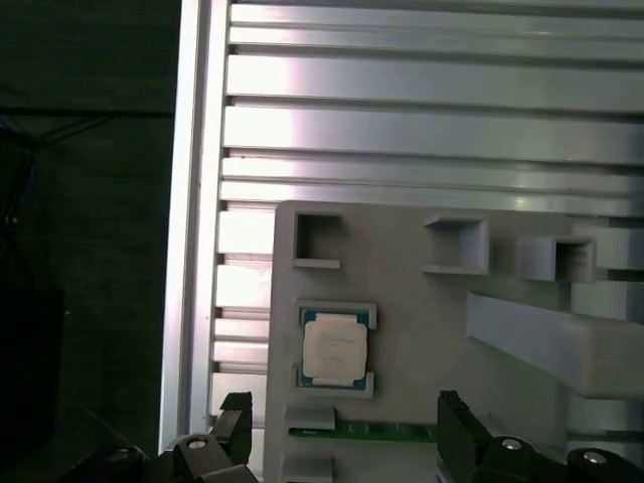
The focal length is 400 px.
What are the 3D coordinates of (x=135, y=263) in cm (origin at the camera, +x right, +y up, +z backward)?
(-52.7, -5.0, -113.5)

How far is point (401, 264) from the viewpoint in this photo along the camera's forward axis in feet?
0.950

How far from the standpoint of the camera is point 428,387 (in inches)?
11.28

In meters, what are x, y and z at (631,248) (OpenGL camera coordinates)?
(0.233, -0.002, -0.296)

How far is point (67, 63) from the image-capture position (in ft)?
3.838

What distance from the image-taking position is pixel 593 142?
0.298m

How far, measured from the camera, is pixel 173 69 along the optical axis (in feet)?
3.804

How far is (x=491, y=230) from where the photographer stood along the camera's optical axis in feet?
0.954

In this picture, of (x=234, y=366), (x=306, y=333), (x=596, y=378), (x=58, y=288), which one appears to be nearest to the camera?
(x=596, y=378)

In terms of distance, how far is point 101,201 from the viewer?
1144mm

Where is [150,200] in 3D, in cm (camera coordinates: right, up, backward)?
(-48.7, 12.9, -114.2)

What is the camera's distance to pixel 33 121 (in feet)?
3.524

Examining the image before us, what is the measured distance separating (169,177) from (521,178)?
3.408 ft

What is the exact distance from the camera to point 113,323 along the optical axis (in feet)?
3.700

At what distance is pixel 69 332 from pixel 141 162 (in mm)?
527

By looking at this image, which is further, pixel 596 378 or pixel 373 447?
pixel 373 447

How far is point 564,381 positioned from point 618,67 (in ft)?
0.887

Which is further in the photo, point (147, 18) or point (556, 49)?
point (147, 18)

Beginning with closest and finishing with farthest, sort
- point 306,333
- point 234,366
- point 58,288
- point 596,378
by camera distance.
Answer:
1. point 596,378
2. point 306,333
3. point 234,366
4. point 58,288

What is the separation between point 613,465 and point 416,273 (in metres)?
0.199

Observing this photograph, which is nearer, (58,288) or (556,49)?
(556,49)

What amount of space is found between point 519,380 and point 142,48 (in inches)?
51.03

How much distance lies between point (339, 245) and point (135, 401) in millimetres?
1079
